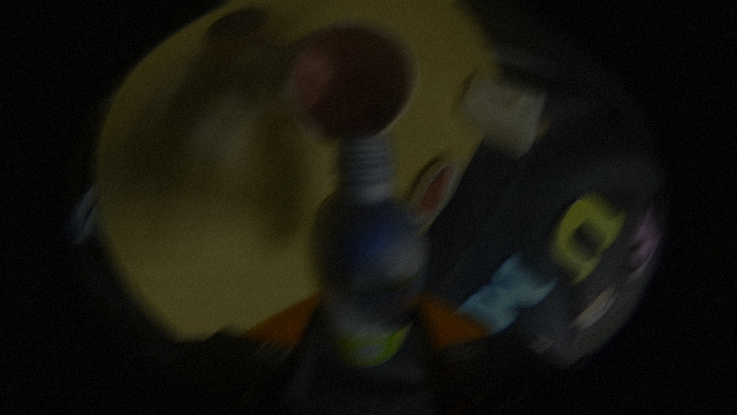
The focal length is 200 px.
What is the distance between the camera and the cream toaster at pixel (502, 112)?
0.295 m.
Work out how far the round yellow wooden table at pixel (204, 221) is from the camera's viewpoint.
0.179 m.
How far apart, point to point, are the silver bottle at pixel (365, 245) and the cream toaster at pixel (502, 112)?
0.419 m.
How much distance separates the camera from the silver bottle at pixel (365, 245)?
0.079 m.
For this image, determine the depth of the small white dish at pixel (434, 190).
0.480 m.
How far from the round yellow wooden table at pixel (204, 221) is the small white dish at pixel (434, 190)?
0.469 m.
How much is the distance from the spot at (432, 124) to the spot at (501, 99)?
0.172 m.
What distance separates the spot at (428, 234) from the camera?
0.771 m.
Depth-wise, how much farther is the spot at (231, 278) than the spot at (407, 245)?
0.159 m.
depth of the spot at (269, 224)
0.248 m.
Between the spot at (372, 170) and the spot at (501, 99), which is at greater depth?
The spot at (501, 99).
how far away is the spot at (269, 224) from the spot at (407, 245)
0.220 m.
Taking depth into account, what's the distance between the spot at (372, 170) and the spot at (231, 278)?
0.306 m.
